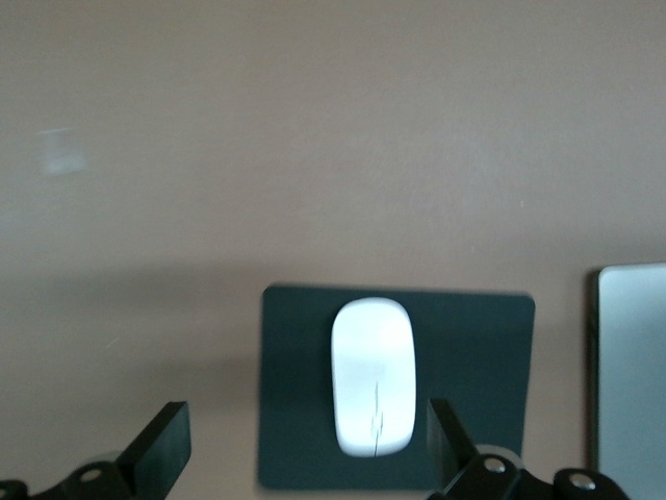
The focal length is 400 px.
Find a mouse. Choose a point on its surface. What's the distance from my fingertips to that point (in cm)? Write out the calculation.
Where the fingertips would meet: at (310, 407), depth ≈ 16.4 cm
Mouse: at (372, 390), depth ≈ 28.8 cm
Ahead = object depth - fingertip depth = 28.8 - 16.4 = 12.4 cm
Right of the fingertips ≈ 3.6 cm
Down from the fingertips ≈ 3.4 cm
Straight-line distance = sqrt(ahead^2 + right^2 + down^2) = sqrt(12.4^2 + 3.6^2 + 3.4^2) = 13.4 cm
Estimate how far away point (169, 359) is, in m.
0.293
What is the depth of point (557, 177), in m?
0.304
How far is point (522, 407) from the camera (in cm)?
31.5
